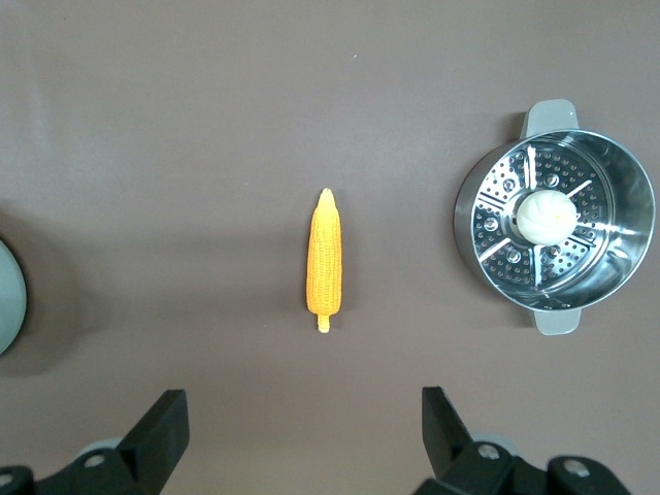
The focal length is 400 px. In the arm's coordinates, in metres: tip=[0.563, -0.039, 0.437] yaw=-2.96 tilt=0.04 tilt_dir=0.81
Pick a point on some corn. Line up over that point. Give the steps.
Corn: at (324, 258)
Spot straight below the gripper: (330, 253)
Gap right in the image: about -0.009 m
Gap up in the image: about -0.006 m
Image right, in the arm's axes = (cos(yaw), sin(yaw)) = (cos(-2.96), sin(-2.96)) = (-0.984, -0.181)
Image up, in the arm's axes = (-sin(yaw), cos(yaw)) = (0.181, -0.984)
Move = gap right * image right + gap up * image up = -0.009 * (-0.984, -0.181) + (-0.006) * (0.181, -0.984) = (0.008, 0.008) m
Goal = tip + move = (0.563, -0.039) + (0.008, 0.008) = (0.571, -0.031) m
Length of the move = sqrt(0.008^2 + 0.008^2) = 0.011 m
Lined up already (within 0.02 m)? 0.011 < 0.02, so yes
